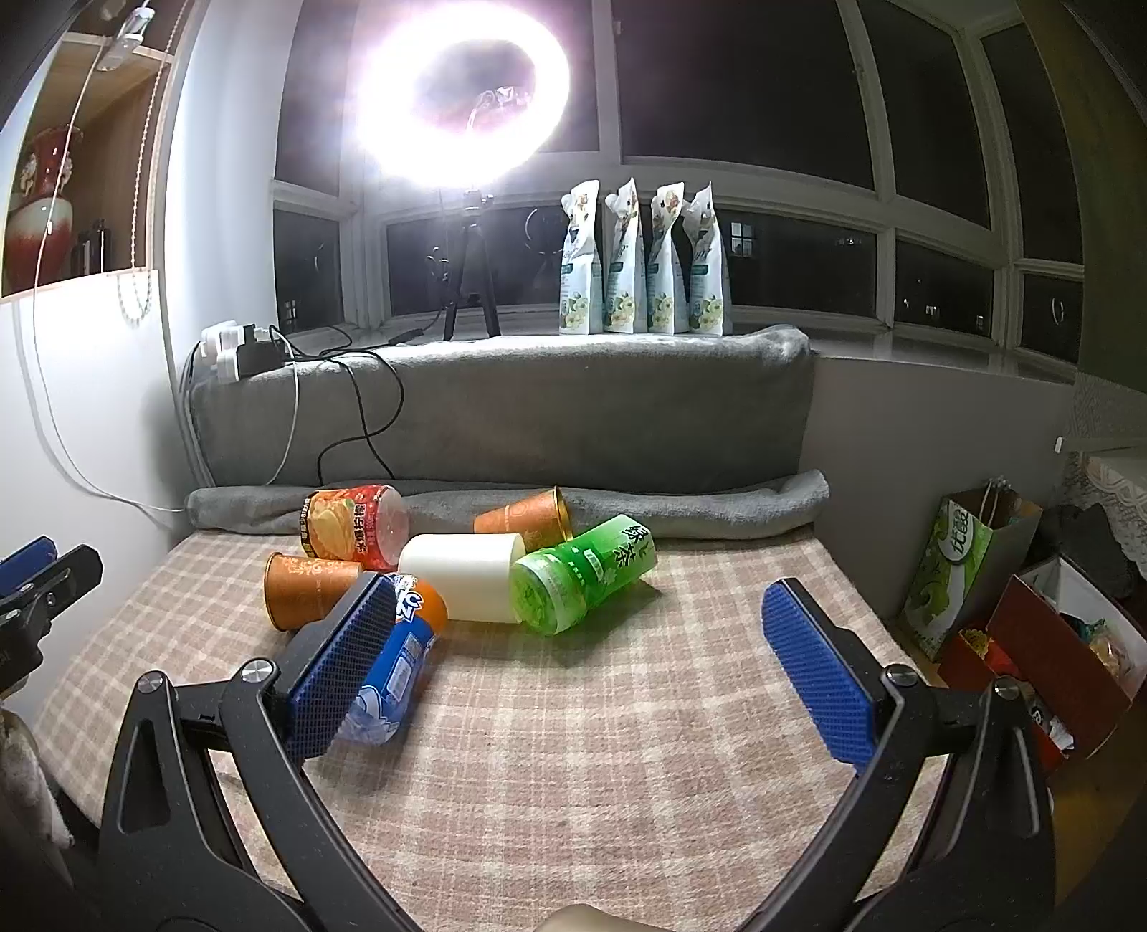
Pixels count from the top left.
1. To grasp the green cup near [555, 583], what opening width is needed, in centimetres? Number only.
5.4
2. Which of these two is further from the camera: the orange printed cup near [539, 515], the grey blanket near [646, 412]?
grey blanket
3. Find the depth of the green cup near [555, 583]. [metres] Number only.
0.307
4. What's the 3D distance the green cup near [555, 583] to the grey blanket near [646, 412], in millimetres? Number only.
224
